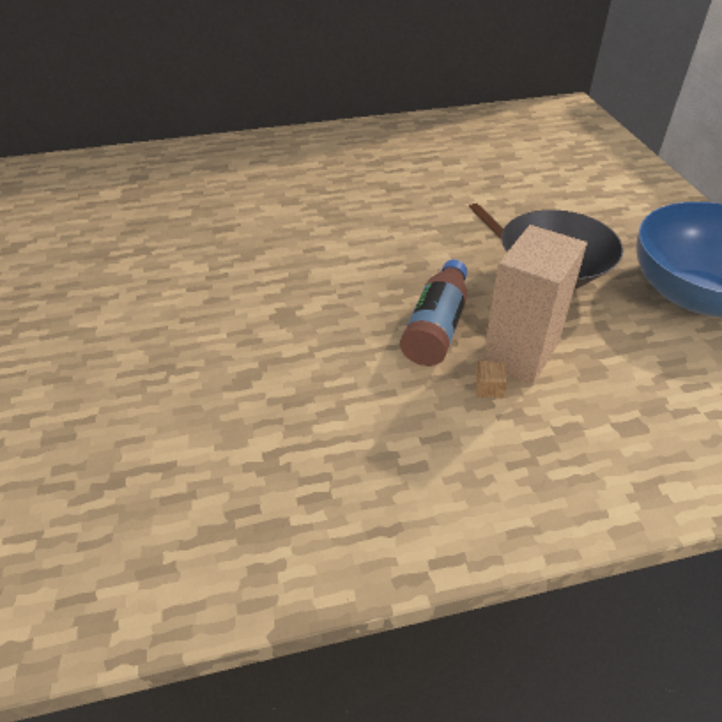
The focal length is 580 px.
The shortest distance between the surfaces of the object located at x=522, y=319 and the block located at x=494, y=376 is 8 mm.
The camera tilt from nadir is 44 degrees.
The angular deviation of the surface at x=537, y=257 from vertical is 90 degrees.
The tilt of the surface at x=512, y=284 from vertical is 0 degrees.
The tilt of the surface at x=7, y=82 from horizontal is 90 degrees.
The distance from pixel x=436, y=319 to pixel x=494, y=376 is 83 mm.
